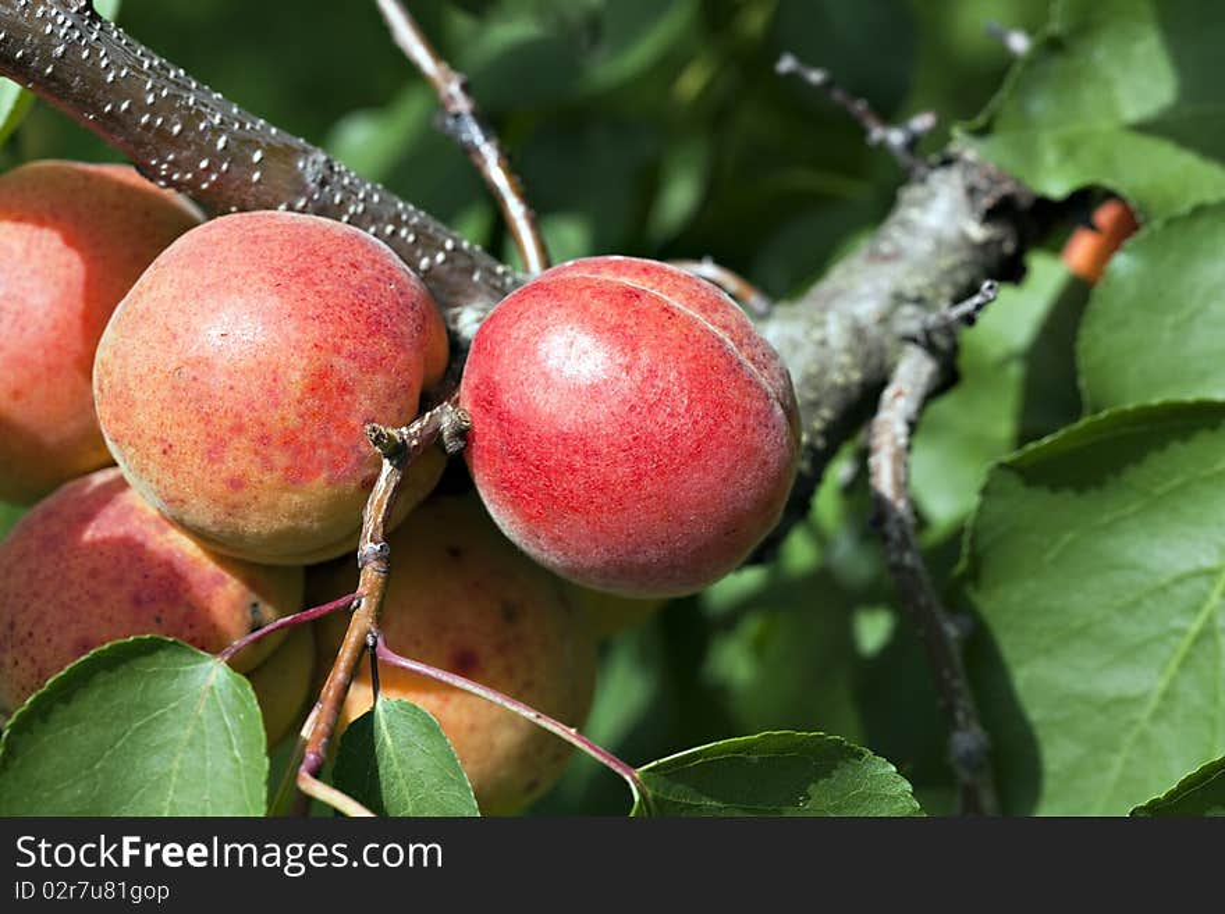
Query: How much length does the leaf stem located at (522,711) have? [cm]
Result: 4.0
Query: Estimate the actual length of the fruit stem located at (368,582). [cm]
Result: 5.2
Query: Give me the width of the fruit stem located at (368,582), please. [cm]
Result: 0.3
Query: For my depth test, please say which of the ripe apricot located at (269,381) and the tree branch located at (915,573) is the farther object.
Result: tree branch
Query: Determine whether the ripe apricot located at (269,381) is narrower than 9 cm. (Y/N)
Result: Y
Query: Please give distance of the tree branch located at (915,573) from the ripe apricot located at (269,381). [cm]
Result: 11.5
